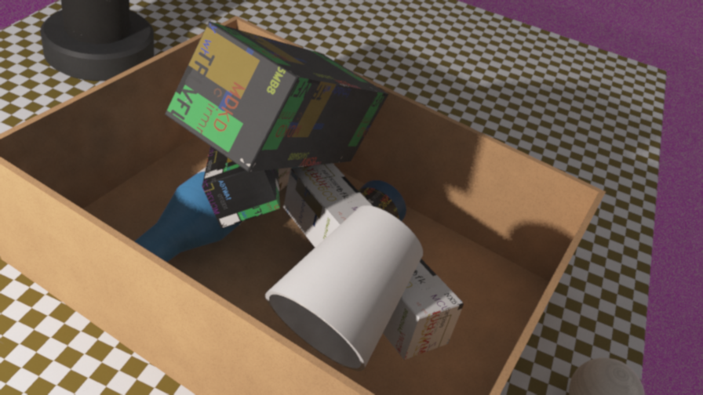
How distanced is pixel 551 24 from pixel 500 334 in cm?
232.4

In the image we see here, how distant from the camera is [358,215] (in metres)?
0.47

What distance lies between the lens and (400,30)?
1000mm

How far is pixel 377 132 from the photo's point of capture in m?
0.68

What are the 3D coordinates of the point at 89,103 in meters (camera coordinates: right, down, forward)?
(-0.218, -0.078, 0.571)

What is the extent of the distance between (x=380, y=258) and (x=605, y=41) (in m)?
2.49

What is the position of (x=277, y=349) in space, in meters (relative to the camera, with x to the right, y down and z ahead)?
(-0.045, 0.094, 0.420)

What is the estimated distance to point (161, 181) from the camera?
673 mm

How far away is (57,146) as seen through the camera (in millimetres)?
562

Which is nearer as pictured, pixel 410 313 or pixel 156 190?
pixel 410 313

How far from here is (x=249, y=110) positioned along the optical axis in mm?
450

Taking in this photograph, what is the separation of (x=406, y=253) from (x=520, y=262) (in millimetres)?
248

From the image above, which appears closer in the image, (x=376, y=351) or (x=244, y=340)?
(x=244, y=340)

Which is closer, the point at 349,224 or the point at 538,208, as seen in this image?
the point at 349,224

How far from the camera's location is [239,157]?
0.46 meters

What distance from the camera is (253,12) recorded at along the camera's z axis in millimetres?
964

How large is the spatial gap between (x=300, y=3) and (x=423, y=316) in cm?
67.1

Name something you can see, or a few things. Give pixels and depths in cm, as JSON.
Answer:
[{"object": "cup", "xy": [349, 286], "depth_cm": 42.8}, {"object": "box", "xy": [272, 102], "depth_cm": 44.4}]
